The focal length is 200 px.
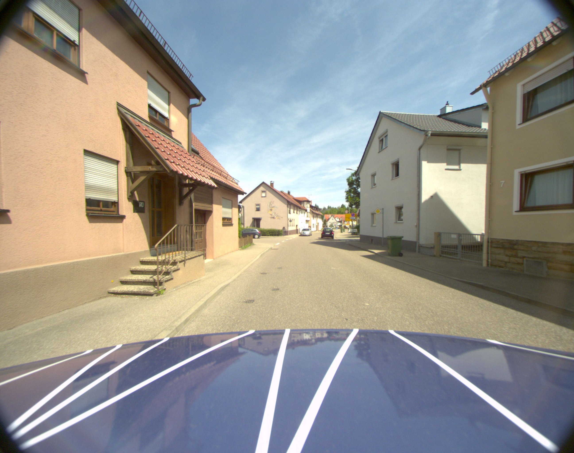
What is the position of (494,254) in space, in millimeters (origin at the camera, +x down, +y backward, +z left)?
(943, -7239, -7407)

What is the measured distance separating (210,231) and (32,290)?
595 centimetres

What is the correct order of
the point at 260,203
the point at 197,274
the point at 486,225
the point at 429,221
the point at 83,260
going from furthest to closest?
1. the point at 260,203
2. the point at 429,221
3. the point at 486,225
4. the point at 197,274
5. the point at 83,260

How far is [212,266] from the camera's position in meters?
8.24

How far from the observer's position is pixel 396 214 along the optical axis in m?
13.5

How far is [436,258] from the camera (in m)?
10.0

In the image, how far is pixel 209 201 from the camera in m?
8.62

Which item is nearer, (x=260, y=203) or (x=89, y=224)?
(x=89, y=224)

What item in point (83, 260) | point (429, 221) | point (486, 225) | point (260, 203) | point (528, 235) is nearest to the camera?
point (83, 260)

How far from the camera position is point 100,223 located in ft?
13.5

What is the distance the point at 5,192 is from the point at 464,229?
16.3 meters

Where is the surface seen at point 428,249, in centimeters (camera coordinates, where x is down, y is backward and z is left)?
(107, -1056, -734)

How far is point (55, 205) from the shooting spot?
3.35 metres

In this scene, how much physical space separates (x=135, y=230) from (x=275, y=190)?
3168 cm

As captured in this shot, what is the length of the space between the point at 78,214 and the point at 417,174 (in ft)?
45.2

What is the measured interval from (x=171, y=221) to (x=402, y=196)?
41.9ft

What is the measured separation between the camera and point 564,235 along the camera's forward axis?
5481 millimetres

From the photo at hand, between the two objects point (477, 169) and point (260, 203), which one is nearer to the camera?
point (477, 169)

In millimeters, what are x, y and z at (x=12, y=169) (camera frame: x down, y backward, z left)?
(-835, -2869, 3915)

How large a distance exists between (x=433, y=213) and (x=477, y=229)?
2920mm

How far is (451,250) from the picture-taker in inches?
395

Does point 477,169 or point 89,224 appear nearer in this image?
point 89,224

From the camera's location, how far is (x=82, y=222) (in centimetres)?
379
